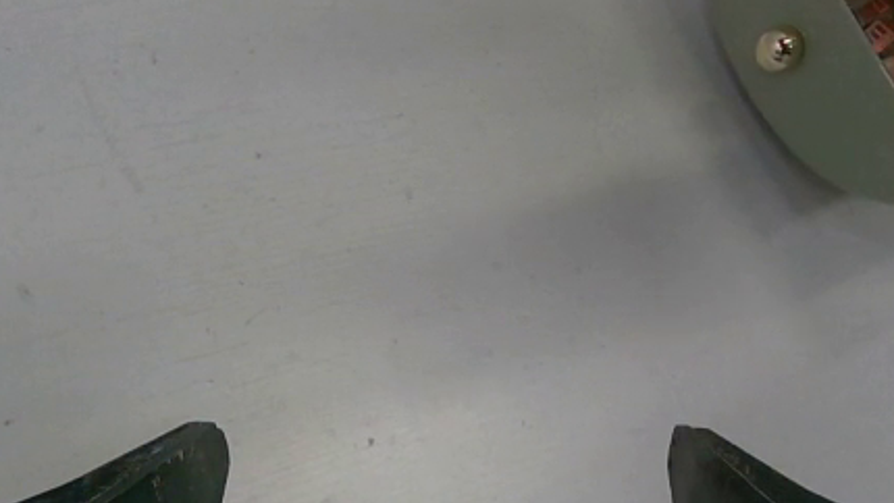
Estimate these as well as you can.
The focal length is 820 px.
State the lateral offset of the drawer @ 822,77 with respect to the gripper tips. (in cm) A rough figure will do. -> Best guess: 17 centimetres to the right.
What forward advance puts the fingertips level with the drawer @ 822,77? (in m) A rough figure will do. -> I'd say 0.27 metres.
